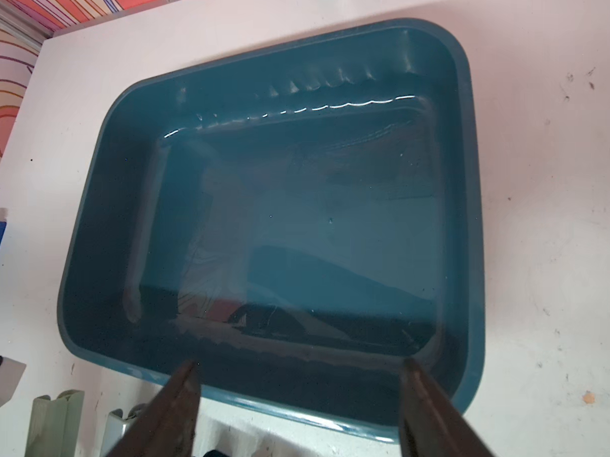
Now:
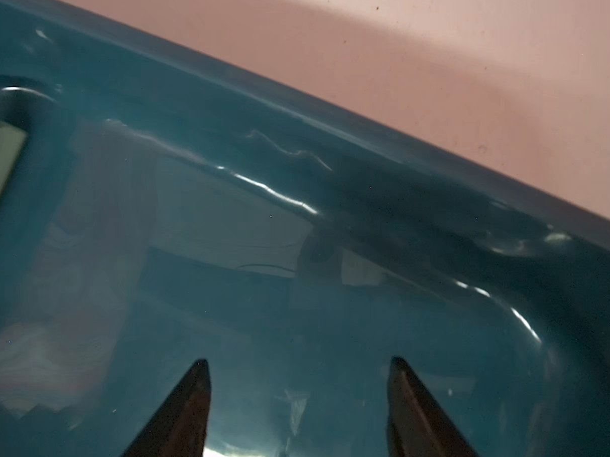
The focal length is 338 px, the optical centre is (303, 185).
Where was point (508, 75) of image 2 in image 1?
hidden
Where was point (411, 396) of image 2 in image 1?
on the gripper
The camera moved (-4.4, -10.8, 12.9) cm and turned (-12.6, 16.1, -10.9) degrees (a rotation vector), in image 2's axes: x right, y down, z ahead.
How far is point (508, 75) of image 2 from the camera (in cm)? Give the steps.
In image 1: hidden, so can't triangulate
Estimated depth ≈ 16.4 cm
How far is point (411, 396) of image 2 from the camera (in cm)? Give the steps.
In image 1: it moves with the camera, so can't triangulate
Estimated depth ≈ 7.7 cm
